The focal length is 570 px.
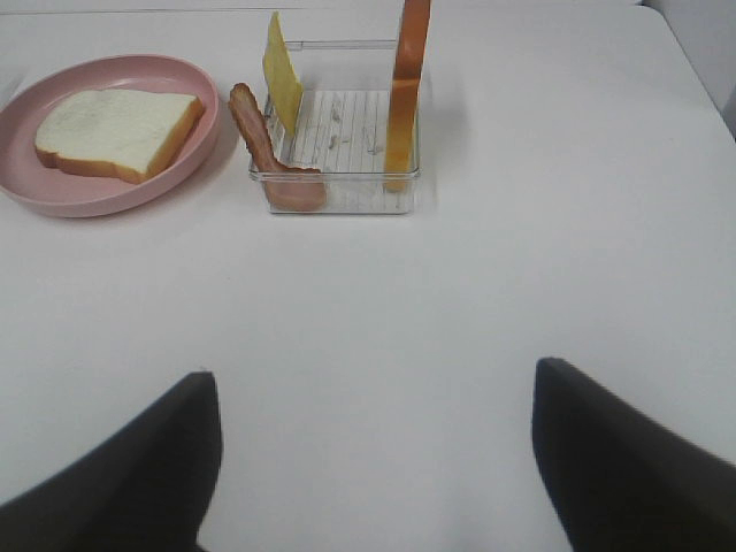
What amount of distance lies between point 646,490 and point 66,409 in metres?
0.377

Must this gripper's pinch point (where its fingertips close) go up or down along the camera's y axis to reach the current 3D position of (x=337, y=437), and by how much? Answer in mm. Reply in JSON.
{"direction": "down", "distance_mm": 80}

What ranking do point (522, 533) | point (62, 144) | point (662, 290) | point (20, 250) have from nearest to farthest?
point (522, 533), point (662, 290), point (20, 250), point (62, 144)

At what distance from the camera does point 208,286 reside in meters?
0.428

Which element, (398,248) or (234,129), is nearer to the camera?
(398,248)

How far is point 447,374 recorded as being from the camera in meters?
0.376

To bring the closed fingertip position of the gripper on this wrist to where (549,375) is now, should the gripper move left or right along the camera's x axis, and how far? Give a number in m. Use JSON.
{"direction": "right", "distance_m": 0.034}

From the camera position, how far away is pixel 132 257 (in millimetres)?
448

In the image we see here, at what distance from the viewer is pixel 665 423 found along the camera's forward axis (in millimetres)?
351

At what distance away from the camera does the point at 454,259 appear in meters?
0.437

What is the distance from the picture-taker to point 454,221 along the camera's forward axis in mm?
462

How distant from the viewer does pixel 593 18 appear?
2.123 feet

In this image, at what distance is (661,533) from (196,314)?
0.375 meters

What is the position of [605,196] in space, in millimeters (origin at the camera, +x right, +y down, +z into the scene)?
(194, -49, 474)

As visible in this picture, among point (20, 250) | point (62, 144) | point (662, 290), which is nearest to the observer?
point (662, 290)

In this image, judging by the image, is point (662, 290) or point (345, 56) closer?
point (662, 290)

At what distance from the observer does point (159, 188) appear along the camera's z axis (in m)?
0.470

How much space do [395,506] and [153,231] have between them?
284 mm

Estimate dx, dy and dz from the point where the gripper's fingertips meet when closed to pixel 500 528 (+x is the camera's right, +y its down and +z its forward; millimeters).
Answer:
(72, 117, 196)

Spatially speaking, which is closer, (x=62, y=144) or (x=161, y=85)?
(x=62, y=144)

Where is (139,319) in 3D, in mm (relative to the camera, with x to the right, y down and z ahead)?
(-163, 45, 412)

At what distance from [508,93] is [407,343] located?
30.0 cm

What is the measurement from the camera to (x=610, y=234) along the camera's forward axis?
1.470ft

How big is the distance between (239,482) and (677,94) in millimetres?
517

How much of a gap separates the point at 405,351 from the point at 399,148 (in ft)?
0.511

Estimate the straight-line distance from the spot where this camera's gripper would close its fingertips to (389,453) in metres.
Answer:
0.240

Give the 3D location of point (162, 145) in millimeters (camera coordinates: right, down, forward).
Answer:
(-177, -94, 496)
